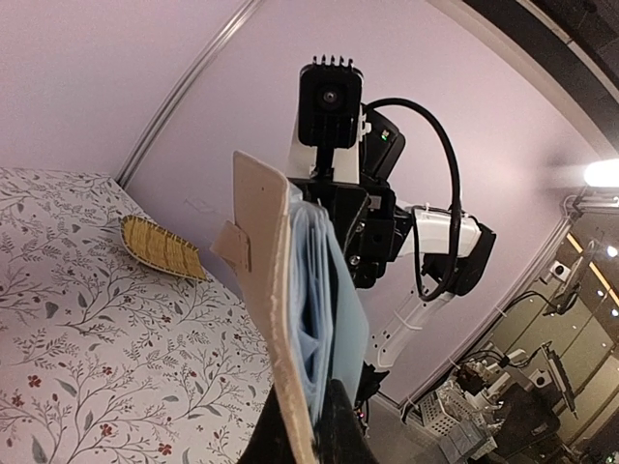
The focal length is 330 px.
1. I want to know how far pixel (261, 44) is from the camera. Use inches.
30.9 inches or so.
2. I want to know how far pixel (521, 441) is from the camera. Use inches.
50.6 inches or so.
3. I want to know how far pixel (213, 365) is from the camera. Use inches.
19.8 inches or so.
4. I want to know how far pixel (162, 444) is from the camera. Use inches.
12.0 inches or so.
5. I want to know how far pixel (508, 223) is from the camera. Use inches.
28.9 inches or so.
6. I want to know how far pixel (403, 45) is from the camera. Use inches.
29.0 inches or so.
